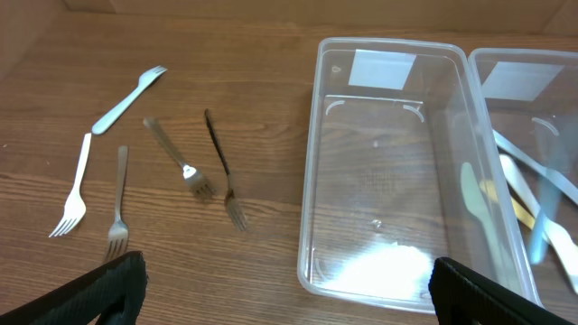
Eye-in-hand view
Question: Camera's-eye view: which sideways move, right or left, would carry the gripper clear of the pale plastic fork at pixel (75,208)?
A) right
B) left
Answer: A)

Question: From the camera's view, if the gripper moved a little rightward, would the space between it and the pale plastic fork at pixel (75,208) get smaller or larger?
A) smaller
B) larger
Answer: B)

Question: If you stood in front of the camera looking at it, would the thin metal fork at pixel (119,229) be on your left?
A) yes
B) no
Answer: B)

